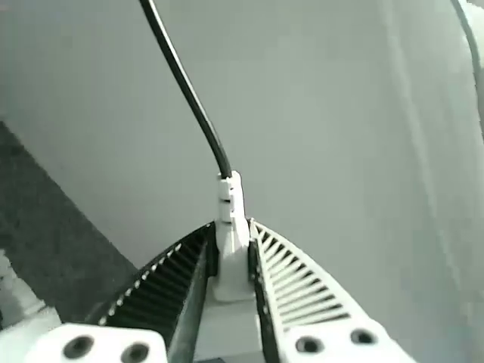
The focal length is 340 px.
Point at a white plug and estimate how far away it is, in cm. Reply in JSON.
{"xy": [232, 286], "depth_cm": 12.4}
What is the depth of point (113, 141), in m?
0.331
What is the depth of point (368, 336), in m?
0.077
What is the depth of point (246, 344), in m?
0.128
